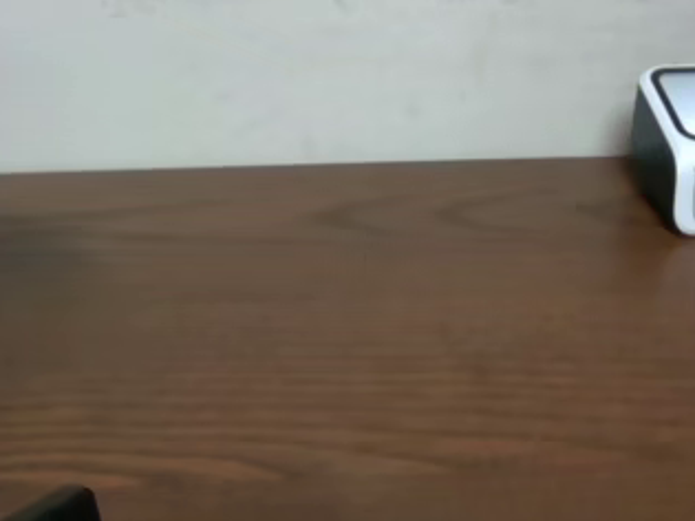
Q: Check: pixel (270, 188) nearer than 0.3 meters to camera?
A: No
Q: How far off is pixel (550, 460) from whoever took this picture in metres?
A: Roughly 0.314 meters
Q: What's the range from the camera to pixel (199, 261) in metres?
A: Roughly 0.494 meters
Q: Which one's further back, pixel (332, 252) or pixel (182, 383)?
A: Pixel (332, 252)
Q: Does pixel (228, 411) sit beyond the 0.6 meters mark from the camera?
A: No
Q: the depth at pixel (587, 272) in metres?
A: Roughly 0.446 meters
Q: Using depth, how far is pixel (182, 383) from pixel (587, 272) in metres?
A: Roughly 0.254 meters
